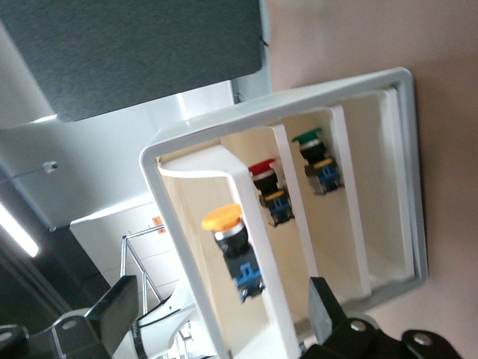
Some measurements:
Is the green-capped button at (x=317, y=160) on the gripper's line, within 5 cm? (Y/N)
N
What's the along-axis gap between the gripper tips and the red-capped button at (x=269, y=194), in cm? Round it. Tell me briefly.
I'd say 19 cm.
What side-to-side motion aligns the claw with the red-capped button at (x=269, y=194), in cm? Round it. Tell me briefly.
Maybe 4 cm to the right.
In the eye-in-hand camera, how far vertically is the red-capped button at (x=269, y=194) from the gripper's approach line, in cm? Round it. Tell me briefly.
Looks like 3 cm up.
I need the approach-axis distance from the fingertips to the green-capped button at (x=317, y=160). Measure in cm. Round it. Tell me briefly.
I'd say 19 cm.
